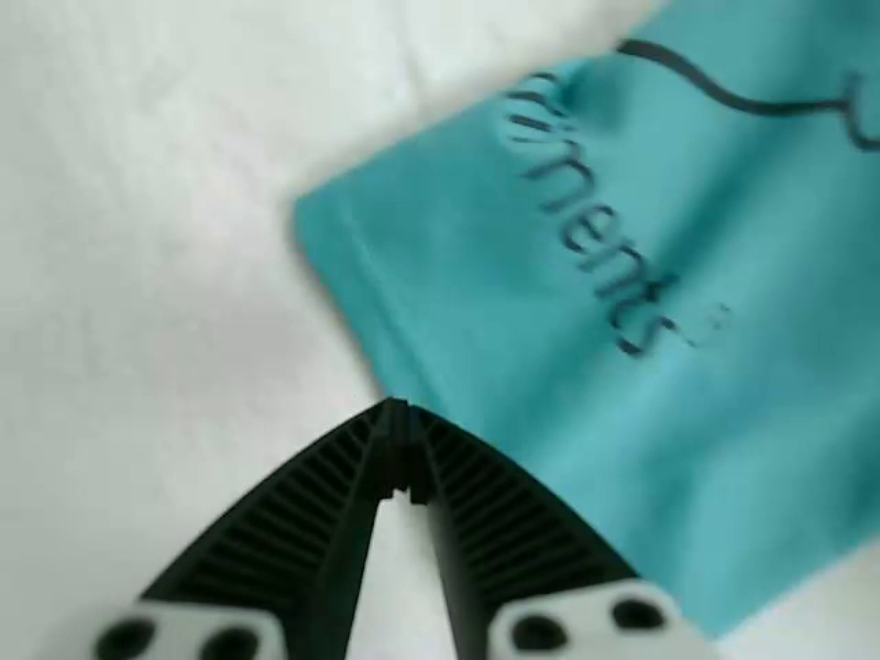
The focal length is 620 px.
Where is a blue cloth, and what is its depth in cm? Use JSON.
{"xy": [612, 268], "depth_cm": 15.7}
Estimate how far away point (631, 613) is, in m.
0.08
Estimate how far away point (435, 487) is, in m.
0.10
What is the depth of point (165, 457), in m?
0.18
